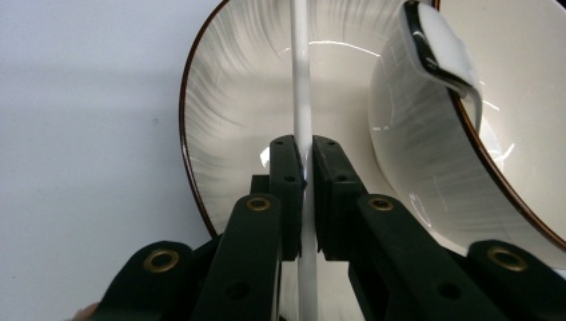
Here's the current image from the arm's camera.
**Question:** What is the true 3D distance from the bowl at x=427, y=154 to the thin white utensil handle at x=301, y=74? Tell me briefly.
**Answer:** About 5.4 centimetres, straight-line.

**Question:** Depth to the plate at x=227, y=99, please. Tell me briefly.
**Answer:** 12.3 centimetres.

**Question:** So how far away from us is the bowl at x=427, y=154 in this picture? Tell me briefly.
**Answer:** Approximately 8.5 centimetres.

